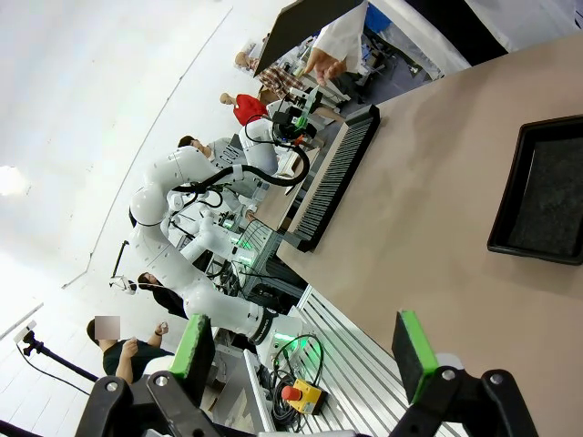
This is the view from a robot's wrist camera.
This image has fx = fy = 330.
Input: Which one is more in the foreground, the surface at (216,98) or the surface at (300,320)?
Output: The surface at (300,320).
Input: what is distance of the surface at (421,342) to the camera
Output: 0.11 meters.
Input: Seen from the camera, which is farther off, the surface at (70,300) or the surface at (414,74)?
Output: The surface at (70,300).
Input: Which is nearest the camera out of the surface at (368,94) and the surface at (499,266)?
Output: The surface at (499,266).
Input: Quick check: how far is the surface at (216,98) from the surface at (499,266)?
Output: 5.13 meters.
